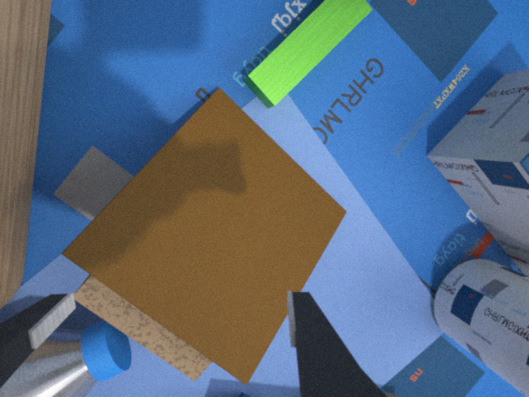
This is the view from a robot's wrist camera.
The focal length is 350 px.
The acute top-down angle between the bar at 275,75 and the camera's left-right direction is 44 degrees.
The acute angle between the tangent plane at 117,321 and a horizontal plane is 0 degrees.
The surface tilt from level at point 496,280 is 90 degrees.
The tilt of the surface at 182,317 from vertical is 66 degrees.
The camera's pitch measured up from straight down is 15 degrees.
